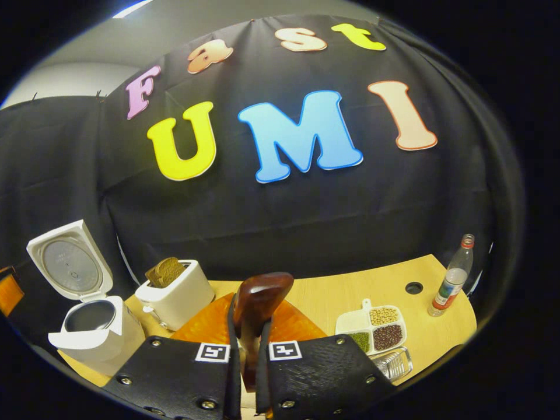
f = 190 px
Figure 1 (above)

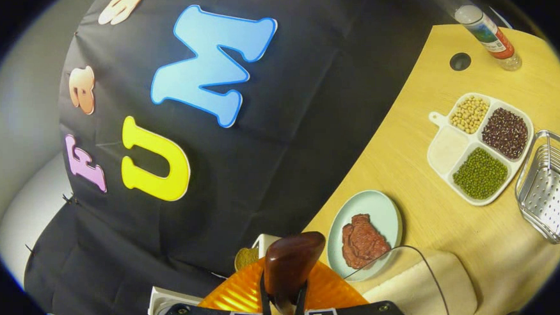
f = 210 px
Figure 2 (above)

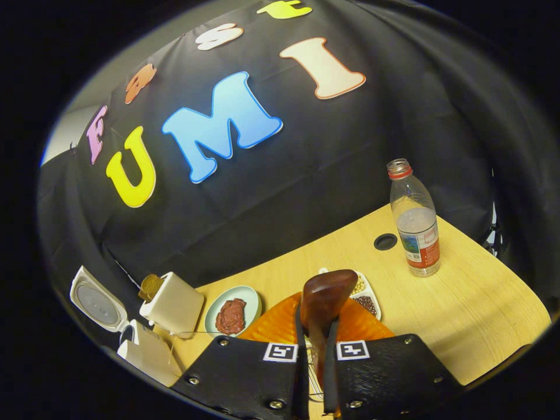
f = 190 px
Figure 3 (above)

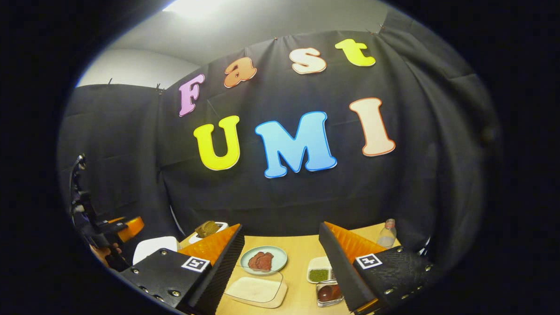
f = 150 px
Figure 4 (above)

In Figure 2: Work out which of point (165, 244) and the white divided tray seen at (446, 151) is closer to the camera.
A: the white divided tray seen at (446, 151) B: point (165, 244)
A
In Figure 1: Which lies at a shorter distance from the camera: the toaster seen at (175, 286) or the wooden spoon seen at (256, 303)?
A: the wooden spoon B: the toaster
A
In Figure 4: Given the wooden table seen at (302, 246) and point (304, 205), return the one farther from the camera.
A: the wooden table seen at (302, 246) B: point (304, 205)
B
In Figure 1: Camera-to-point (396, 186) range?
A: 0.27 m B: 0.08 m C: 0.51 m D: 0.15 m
C
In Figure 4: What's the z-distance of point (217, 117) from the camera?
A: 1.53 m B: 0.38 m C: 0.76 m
C
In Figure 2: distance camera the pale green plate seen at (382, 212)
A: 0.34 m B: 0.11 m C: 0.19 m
A
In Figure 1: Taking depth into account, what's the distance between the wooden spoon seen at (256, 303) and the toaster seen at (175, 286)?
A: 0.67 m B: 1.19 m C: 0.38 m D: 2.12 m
C
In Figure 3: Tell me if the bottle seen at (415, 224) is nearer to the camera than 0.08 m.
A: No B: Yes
A
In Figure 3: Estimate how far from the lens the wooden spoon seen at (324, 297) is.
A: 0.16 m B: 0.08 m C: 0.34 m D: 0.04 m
B
